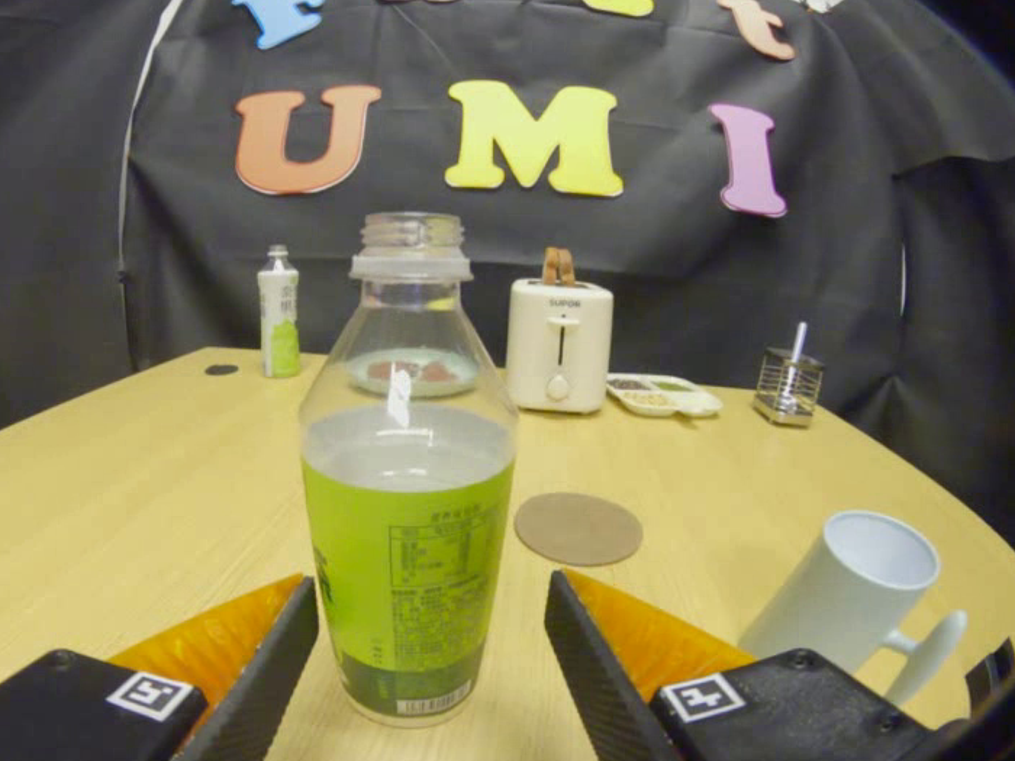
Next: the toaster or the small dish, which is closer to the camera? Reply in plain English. The toaster, by the look of it.
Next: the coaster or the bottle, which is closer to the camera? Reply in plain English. The bottle, by the look of it.
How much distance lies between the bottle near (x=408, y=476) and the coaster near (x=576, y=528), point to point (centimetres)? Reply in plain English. Just about 22.2 centimeters.
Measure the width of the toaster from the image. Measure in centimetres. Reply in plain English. Roughly 11.5 centimeters.
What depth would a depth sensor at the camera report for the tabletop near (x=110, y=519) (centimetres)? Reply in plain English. 26.0 centimeters or so.
